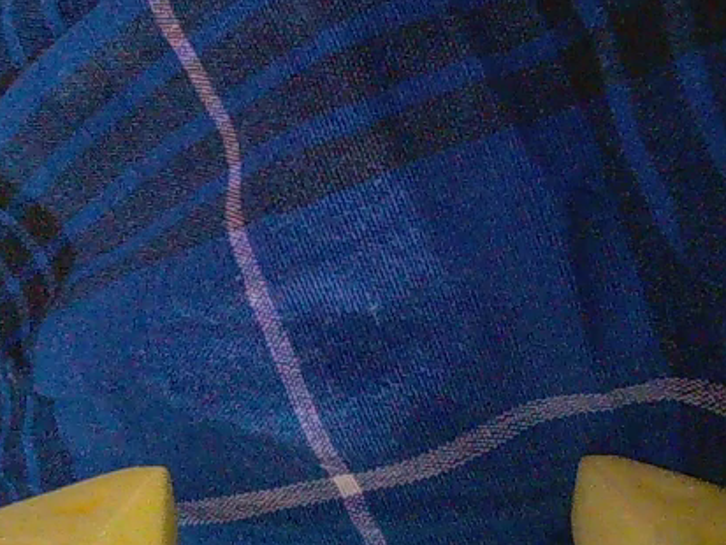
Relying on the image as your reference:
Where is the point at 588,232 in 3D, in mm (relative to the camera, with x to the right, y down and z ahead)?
(27, -5, 81)

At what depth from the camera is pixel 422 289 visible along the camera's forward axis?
3.29 inches

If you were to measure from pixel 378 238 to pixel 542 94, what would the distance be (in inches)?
1.02

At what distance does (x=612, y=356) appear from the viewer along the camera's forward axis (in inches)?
3.26

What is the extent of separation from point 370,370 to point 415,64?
3.9 cm

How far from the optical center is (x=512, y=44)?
0.080 meters

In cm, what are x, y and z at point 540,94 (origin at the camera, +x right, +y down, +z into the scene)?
(2.1, -2.1, 8.0)

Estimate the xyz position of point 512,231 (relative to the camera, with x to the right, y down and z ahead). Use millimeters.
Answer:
(18, -5, 82)

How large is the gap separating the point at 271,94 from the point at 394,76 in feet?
0.054

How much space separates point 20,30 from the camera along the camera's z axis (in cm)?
10.6

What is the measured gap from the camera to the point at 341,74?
0.083m

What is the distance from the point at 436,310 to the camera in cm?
8.4

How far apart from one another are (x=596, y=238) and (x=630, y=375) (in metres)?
0.017

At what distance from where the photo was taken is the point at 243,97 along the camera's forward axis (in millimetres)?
89

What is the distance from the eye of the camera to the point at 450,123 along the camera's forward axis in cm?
8.1

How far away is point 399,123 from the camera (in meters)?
0.082

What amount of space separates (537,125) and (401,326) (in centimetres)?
2.9

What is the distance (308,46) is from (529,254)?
0.122 ft
